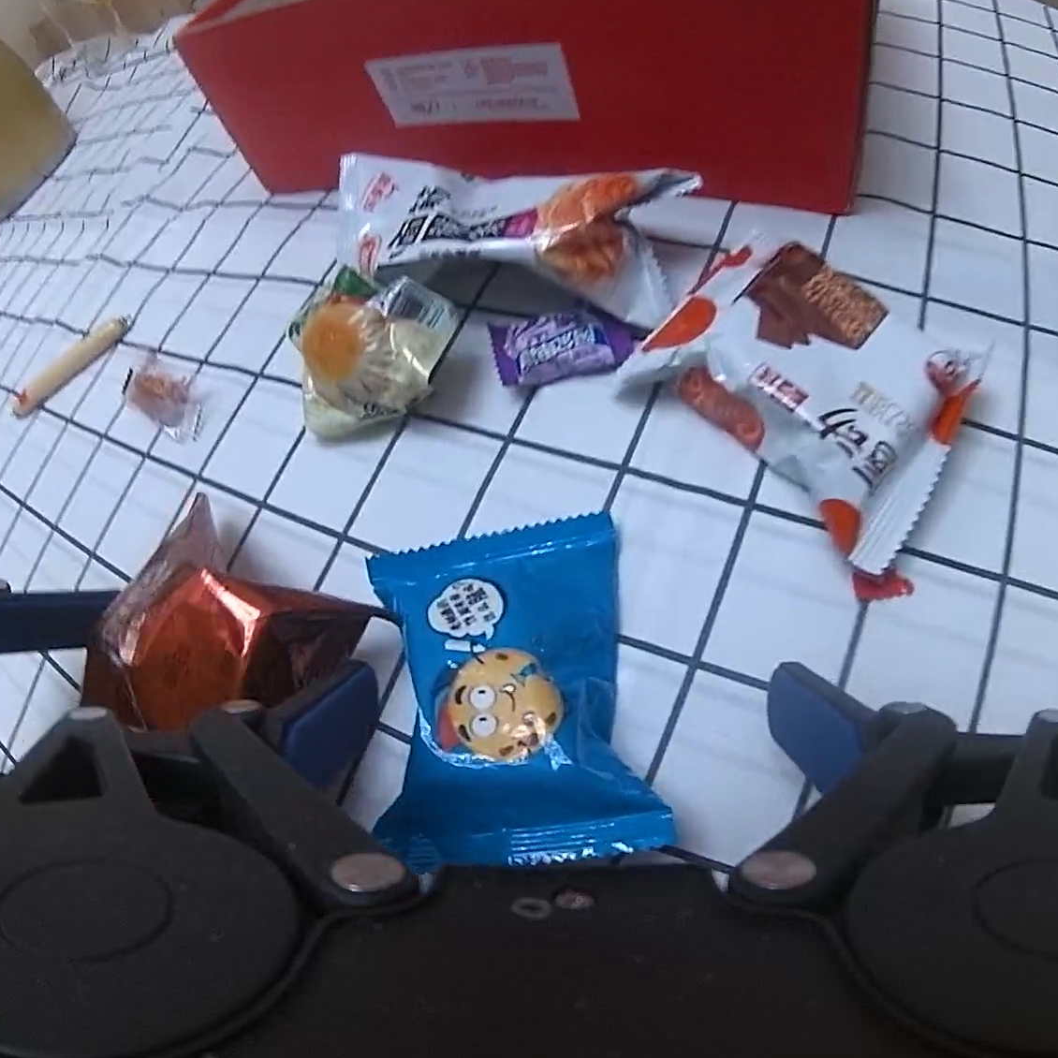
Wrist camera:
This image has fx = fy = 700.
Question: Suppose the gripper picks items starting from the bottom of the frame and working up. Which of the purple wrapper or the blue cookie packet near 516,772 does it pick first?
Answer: the blue cookie packet

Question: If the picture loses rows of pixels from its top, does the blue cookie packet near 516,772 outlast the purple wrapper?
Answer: yes

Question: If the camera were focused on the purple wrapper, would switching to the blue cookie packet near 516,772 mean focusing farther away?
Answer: no

